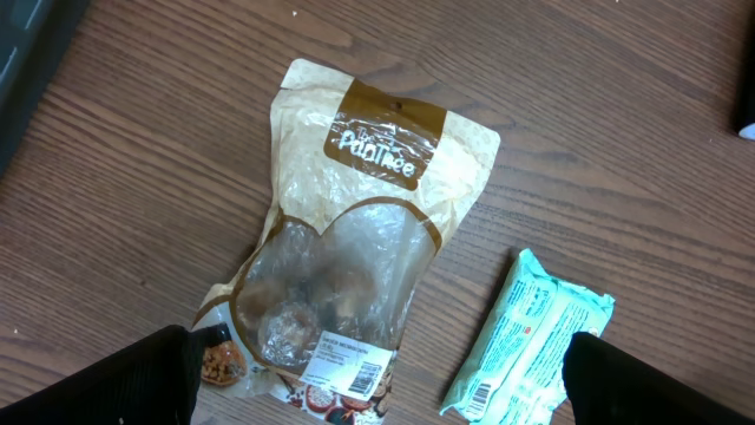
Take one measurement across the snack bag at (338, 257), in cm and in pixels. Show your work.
Physical size ≈ 20.9 cm
Edges: (287, 402), (395, 97)
Size in the image = sqrt((395 - 287)^2 + (402 - 97)^2) = 324 px
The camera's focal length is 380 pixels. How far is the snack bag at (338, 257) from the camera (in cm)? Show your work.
Depth = focal length * physical size / size in the image = 380 * 20.9 / 324 = 24.5 cm
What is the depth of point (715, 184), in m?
0.293
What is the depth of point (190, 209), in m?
0.262
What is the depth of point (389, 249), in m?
0.251
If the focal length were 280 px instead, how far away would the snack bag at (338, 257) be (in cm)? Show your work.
Depth = focal length * physical size / size in the image = 280 * 20.9 / 324 = 18.1 cm
